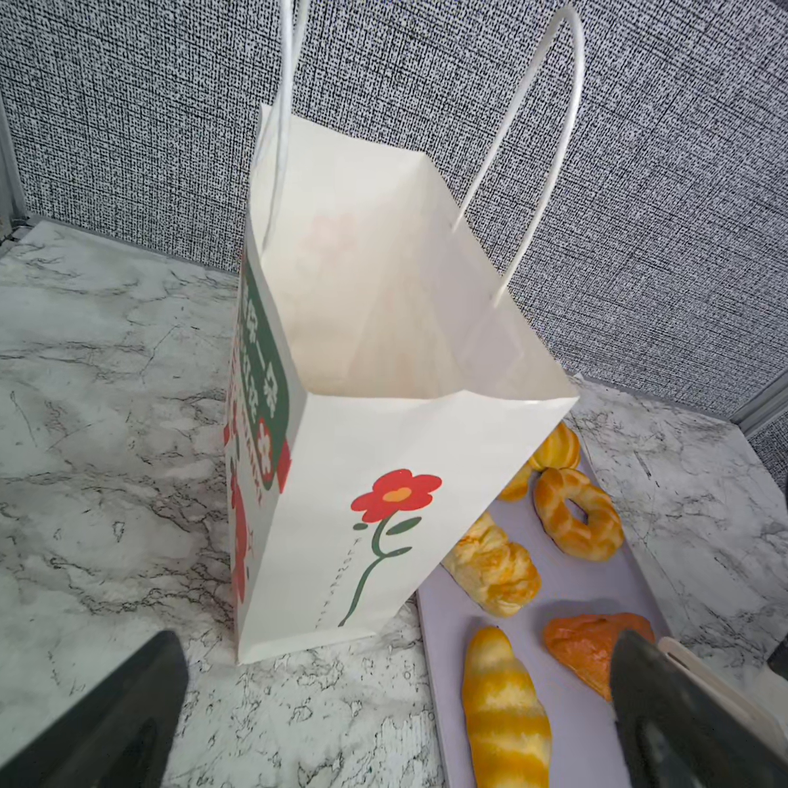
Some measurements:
<question>Is the paper bag located at <427, 436> to your left, gripper-wise? Return a boolean.</question>
<answer>false</answer>
<question>tcp to the paper bag located at <427, 436> along the approach axis, how far
Answer in a sentence.</question>
<answer>The paper bag located at <427, 436> is 0.075 m ahead.</answer>
